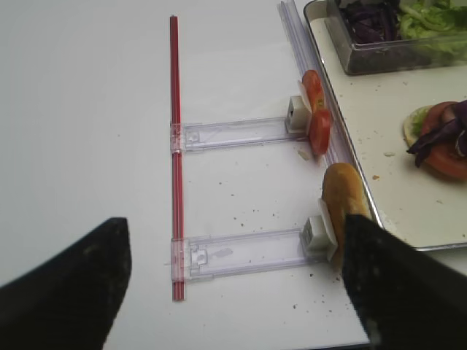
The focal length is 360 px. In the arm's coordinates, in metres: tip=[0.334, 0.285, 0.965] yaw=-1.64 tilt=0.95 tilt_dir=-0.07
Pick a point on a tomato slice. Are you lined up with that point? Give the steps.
Tomato slice: pixel (319, 125)
Spot straight below the gripper: (231, 331)
Error right in the picture ≈ 0.086 m
Error up in the picture ≈ 0.174 m
Picture right, in the arm's axes = (cos(yaw), sin(yaw)) = (cos(-1.64), sin(-1.64)) = (-0.069, -0.998)
Picture up, in the arm's axes = (-sin(yaw), cos(yaw)) = (0.998, -0.069)
Move = error right · picture right + error up · picture up = 0.086 · (-0.069, -0.998) + 0.174 · (0.998, -0.069) = (0.168, -0.098) m
Target = tip + move = (0.334, 0.285) + (0.168, -0.098) = (0.502, 0.187) m
Length of the move = √(0.168² + (-0.098)²) = 0.194 m
Lined up (within 0.02 m)? 0.194 ≥ 0.02, so no
